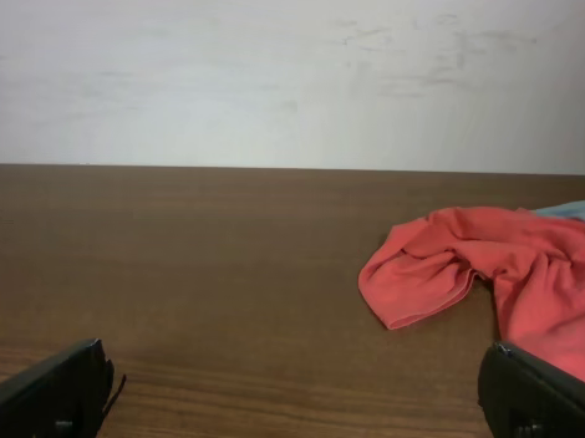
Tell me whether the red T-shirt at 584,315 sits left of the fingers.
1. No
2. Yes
1. No
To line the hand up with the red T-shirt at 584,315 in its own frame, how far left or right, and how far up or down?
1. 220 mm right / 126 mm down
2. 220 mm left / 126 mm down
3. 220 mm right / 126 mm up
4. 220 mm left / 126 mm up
1. 220 mm right / 126 mm down
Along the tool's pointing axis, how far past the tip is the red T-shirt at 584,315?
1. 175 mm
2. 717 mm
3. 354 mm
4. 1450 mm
1. 175 mm
